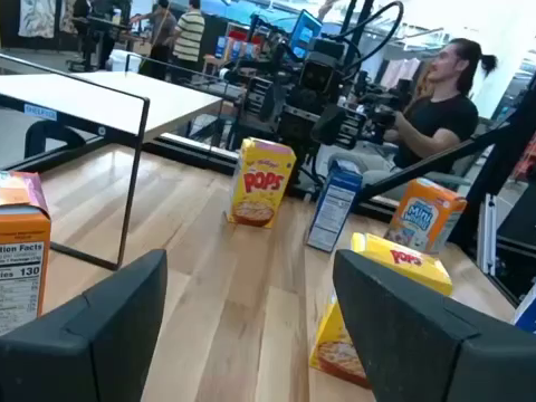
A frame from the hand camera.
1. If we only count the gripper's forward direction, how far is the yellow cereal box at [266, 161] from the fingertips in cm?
41.1
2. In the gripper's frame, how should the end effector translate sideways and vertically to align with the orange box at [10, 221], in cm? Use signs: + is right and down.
(-12.9, 2.2)
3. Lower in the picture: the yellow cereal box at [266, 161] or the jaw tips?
the jaw tips
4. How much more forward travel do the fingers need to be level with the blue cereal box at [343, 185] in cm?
38.0
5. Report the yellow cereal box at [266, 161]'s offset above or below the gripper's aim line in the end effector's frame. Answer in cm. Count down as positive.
6.3
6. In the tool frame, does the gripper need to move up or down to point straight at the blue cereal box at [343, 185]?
down
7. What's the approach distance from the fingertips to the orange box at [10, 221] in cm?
8.8
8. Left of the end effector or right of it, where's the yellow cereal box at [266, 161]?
right
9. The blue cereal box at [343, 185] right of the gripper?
yes
